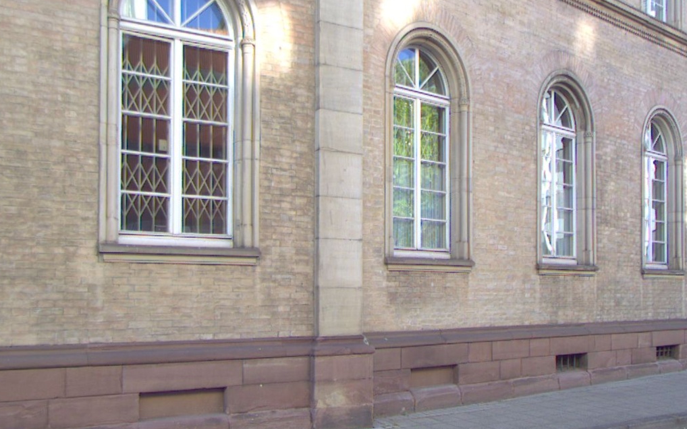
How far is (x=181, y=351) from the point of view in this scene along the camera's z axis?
6088 millimetres

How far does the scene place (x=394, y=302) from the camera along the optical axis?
26.0 feet

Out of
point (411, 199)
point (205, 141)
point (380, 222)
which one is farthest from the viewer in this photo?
point (411, 199)

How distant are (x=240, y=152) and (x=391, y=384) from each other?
3.18 metres

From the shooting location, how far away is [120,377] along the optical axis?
227 inches

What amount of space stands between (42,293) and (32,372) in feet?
2.13

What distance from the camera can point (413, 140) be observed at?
8642 millimetres

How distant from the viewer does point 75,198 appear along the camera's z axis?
5.82 metres

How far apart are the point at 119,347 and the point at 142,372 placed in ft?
1.01

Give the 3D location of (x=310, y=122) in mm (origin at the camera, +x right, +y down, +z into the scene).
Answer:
(-352, -924, 7107)

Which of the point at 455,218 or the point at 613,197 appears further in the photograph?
the point at 613,197

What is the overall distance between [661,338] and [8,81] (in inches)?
438

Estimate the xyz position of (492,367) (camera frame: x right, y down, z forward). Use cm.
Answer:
(201, 199, 890)

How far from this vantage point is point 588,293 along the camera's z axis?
10.7 metres

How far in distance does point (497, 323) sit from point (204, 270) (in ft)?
14.9

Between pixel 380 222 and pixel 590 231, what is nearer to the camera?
pixel 380 222

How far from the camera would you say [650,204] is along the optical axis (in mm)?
12968

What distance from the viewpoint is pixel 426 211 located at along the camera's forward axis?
898 centimetres

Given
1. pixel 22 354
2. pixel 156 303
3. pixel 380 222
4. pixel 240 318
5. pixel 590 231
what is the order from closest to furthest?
1. pixel 22 354
2. pixel 156 303
3. pixel 240 318
4. pixel 380 222
5. pixel 590 231

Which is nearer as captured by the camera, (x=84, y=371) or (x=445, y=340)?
(x=84, y=371)

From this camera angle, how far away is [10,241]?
5.51 meters

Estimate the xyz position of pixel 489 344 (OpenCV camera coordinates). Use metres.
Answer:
(1.96, 1.68, 8.88)

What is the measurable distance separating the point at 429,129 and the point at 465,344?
2.75 metres
